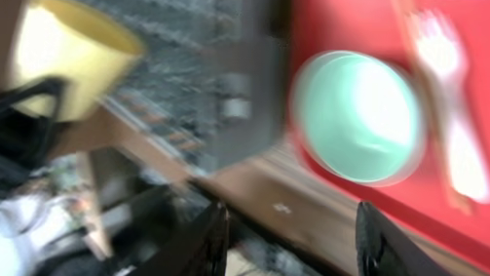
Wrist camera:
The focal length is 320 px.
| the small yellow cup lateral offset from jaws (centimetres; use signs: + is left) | +16.6 |
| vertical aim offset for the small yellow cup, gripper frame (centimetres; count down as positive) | -0.9 |
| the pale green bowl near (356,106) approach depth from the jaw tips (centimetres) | 22.2 |
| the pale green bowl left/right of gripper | right |
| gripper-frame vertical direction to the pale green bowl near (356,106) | down |
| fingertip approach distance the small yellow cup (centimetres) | 16.0 |
